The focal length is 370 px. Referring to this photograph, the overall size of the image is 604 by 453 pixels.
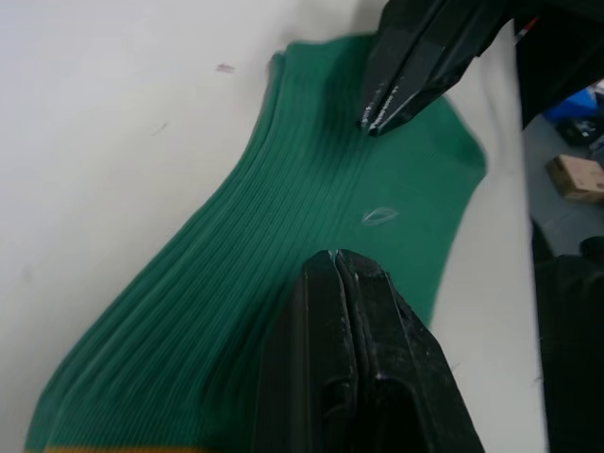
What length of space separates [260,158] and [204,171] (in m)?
0.018

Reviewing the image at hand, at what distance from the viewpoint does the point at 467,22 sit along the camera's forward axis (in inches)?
4.39

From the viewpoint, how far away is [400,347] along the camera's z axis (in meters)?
0.061

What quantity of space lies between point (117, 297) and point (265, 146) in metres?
0.063

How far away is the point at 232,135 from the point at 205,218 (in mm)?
34

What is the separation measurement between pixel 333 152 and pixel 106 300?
0.263 ft

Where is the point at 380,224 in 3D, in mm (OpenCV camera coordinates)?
(25, -1, 120)

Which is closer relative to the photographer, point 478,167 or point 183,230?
point 183,230

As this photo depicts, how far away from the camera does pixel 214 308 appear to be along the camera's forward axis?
88mm

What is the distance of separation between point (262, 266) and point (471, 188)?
4.03 inches

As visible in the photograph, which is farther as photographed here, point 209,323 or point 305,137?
point 305,137

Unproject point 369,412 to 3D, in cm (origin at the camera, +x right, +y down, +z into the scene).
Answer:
(1.0, 2.9, 5.7)

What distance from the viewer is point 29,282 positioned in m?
0.085

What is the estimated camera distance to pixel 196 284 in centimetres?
9.0

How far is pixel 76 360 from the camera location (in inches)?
3.01

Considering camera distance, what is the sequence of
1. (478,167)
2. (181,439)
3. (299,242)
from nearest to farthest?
(181,439) < (299,242) < (478,167)

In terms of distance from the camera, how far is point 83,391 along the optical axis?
72 millimetres

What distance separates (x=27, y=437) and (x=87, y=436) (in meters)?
0.012

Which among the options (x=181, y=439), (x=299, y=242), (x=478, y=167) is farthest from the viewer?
(x=478, y=167)

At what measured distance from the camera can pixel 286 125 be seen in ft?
0.417

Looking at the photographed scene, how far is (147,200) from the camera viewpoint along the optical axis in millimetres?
103

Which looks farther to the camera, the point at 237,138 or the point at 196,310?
the point at 237,138

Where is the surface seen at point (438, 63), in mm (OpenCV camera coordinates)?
(40, -47, 108)
